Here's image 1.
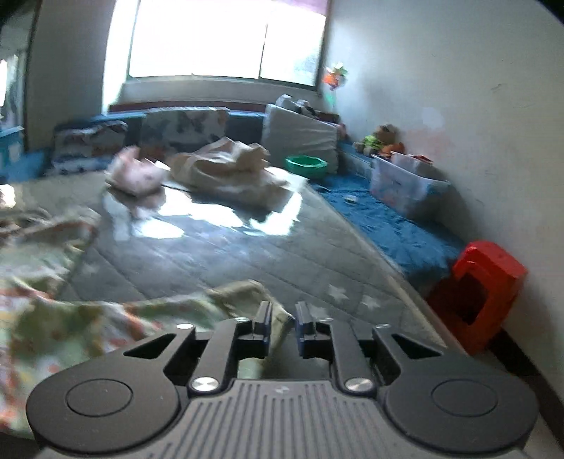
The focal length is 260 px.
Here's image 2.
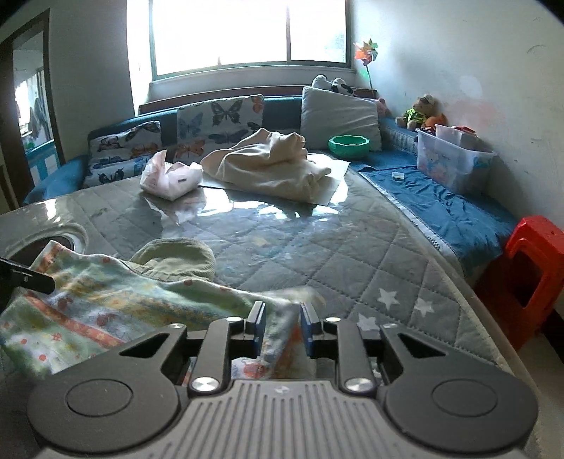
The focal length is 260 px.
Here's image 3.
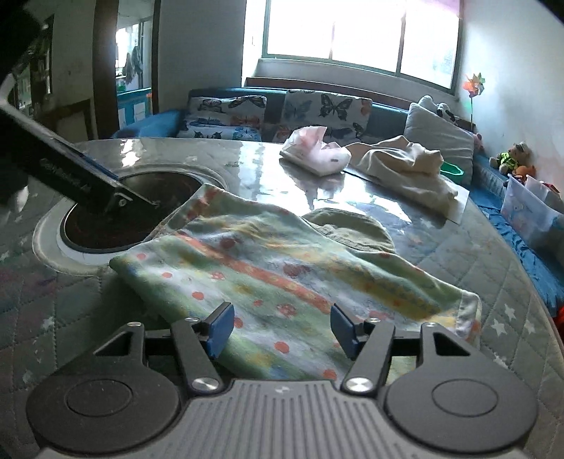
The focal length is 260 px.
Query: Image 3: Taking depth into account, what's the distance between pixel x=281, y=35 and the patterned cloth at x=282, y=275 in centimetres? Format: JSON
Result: {"value_cm": 296.1}
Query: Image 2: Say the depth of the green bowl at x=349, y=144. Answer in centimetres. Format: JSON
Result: {"value_cm": 149.7}
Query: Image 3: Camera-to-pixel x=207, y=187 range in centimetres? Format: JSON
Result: {"value_cm": 29.2}
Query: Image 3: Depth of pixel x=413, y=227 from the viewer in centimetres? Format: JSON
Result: {"value_cm": 34.9}
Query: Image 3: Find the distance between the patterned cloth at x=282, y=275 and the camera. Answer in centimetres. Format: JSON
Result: {"value_cm": 21.4}
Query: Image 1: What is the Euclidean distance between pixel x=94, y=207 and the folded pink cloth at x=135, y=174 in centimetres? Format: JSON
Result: {"value_cm": 9.5}
